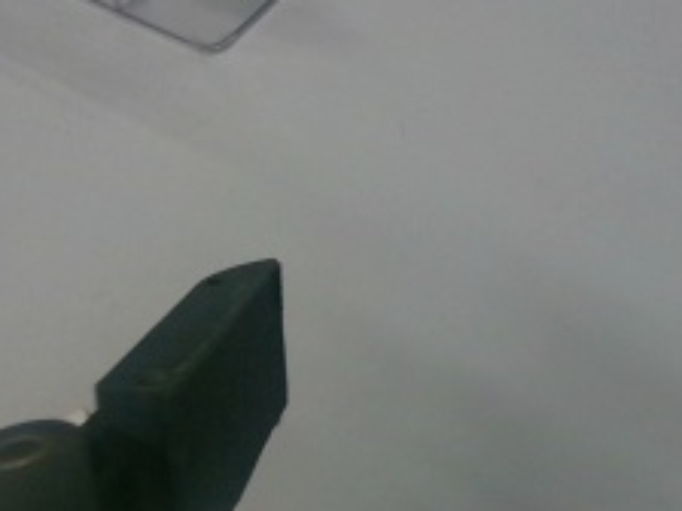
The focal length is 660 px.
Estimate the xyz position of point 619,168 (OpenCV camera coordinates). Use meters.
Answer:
(0.089, -0.028, 0.200)

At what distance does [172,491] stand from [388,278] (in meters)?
0.124

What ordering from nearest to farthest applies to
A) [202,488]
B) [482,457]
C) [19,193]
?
1. [202,488]
2. [482,457]
3. [19,193]

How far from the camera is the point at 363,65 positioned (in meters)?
0.234

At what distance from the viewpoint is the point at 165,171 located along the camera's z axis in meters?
0.217

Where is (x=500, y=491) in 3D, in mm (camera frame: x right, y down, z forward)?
(38, 57, 154)

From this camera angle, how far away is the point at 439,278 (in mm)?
187

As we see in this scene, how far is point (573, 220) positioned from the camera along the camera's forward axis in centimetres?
19.2

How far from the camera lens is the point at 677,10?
23.5 centimetres

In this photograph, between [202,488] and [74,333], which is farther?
[74,333]

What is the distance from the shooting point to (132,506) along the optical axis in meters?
0.070

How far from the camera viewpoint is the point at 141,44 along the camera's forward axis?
0.817 feet

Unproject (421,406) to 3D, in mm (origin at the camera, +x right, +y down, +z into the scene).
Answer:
(21, 39, 168)

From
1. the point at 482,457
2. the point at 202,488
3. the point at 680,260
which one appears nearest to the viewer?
the point at 202,488

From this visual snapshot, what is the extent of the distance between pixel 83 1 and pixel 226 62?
0.067 meters

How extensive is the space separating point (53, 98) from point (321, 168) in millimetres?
96

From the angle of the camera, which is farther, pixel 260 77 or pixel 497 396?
pixel 260 77

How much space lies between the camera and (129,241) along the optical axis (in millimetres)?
205

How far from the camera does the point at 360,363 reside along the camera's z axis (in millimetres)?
176

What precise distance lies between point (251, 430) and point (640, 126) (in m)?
0.178

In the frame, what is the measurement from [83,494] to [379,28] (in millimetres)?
212

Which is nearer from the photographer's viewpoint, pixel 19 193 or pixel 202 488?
pixel 202 488
